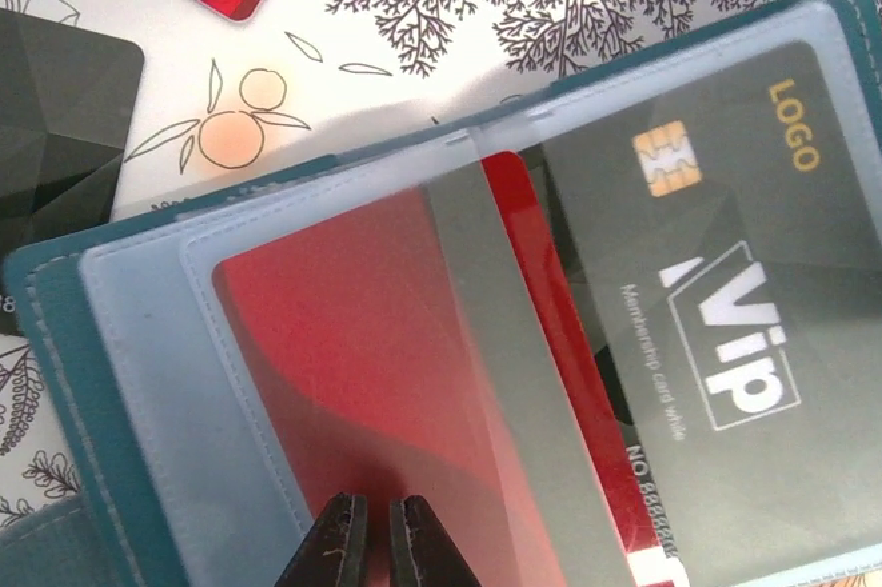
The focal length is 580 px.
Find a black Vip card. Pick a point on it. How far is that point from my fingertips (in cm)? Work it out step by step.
Where the fingertips would meet: at (381, 527), depth ~ 9.5 cm
Black Vip card: at (739, 307), depth ~ 9.7 cm
Forward = object depth - fingertip depth = 9.7 - 9.5 = 0.2 cm
Right of the fingertips ~ 6.1 cm
Down from the fingertips ~ -3.6 cm
Total distance = sqrt(forward**2 + right**2 + down**2) = sqrt(0.2**2 + 6.1**2 + (-3.6)**2) = 7.1 cm
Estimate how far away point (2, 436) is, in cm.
9.6
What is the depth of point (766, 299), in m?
0.097
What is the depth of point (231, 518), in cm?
9.4
